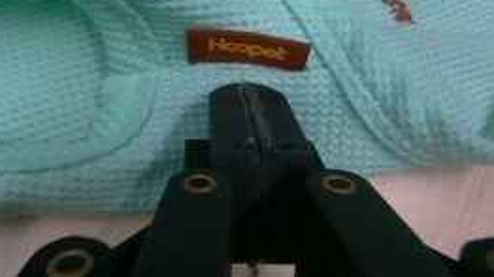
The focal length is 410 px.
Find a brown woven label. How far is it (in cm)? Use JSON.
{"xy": [217, 46], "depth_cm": 11.0}
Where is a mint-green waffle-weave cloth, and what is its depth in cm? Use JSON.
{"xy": [8, 93], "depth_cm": 10.9}
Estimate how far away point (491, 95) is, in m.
0.127
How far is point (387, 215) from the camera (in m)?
0.060
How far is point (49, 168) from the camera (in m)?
0.104
